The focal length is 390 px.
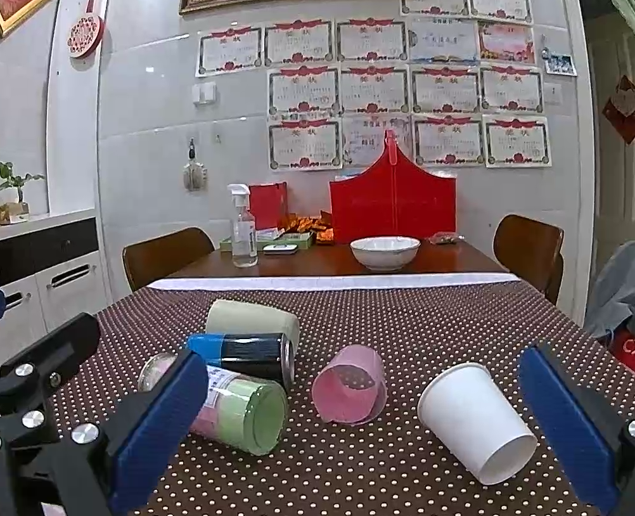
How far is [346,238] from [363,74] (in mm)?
624

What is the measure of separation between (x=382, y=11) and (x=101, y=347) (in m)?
1.439

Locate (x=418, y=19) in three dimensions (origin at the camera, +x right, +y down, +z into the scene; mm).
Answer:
(366, -914, 1269)

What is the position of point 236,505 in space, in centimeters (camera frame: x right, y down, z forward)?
(-6.5, 18.3, 24.5)

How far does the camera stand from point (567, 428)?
7.5cm

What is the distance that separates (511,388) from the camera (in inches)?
14.22

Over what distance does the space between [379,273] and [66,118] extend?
1654 mm

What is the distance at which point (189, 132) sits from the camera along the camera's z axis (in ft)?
4.854

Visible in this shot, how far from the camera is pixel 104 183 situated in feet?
5.173

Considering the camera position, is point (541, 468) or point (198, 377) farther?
point (541, 468)

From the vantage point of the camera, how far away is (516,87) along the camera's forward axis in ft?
4.160

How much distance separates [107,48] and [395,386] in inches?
73.60

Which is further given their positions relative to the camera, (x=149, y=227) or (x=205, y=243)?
(x=149, y=227)

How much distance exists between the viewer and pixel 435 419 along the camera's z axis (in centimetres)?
28.8

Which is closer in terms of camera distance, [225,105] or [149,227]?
[225,105]

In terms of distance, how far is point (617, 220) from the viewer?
6.032 feet

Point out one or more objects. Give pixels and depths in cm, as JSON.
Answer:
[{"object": "pink-and-green jar", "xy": [241, 408], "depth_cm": 29.1}, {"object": "pink cup", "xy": [352, 384], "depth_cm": 34.6}, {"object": "white paper cup", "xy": [476, 421], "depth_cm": 25.3}, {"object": "white bowl", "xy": [383, 251], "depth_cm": 86.6}, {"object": "red box", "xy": [393, 212], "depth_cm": 123.4}, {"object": "spray bottle", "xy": [243, 234], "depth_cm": 102.3}]

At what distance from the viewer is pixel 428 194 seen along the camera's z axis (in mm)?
1206
